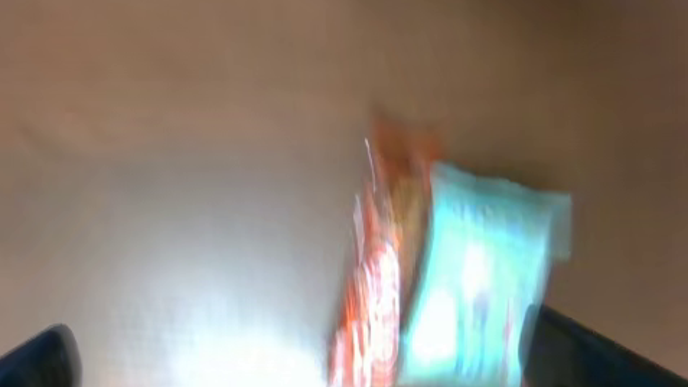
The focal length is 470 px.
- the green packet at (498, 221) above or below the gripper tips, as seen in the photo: above
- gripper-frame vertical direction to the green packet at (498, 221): down
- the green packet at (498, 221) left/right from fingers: right 5.2 inches
